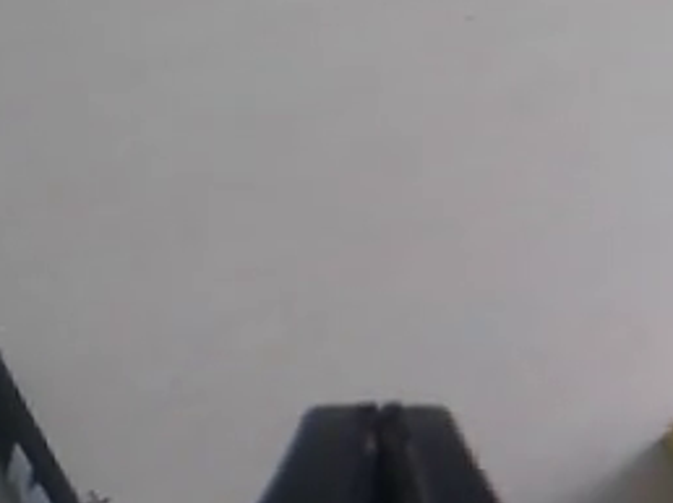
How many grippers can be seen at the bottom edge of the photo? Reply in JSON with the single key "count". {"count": 1}
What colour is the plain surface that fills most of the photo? Light grey
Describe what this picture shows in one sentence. A blurry view of a plain pale grey surface, with a dark gripper at the bottom centre, a dark slanted strip at the lower left and a bit of something yellowish at the lower right.
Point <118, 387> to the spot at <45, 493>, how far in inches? 1.9 in
